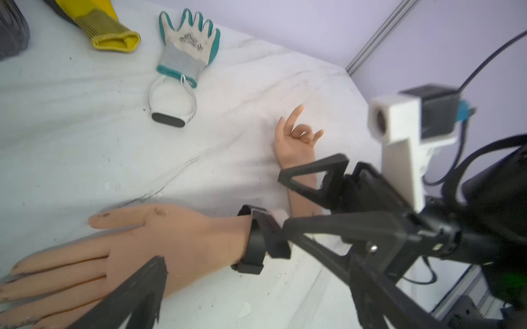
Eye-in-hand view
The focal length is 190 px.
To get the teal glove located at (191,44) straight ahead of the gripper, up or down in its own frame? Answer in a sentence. In gripper coordinates, pointing straight at the teal glove located at (191,44) requires the gripper to move up.
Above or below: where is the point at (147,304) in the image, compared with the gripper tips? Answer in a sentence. The point at (147,304) appears below the gripper tips in the image.
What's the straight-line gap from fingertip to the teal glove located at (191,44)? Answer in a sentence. The gap from the gripper tips to the teal glove located at (191,44) is around 42.1 cm.
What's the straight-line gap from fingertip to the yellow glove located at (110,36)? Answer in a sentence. The gap from the gripper tips to the yellow glove located at (110,36) is around 37.8 cm.
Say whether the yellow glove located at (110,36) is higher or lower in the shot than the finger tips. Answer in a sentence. The yellow glove located at (110,36) is higher in the shot.
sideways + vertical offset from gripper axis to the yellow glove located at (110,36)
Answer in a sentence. Aligning the claw with the yellow glove located at (110,36) in the end effector's frame takes 22.9 cm left and 12.2 cm up.
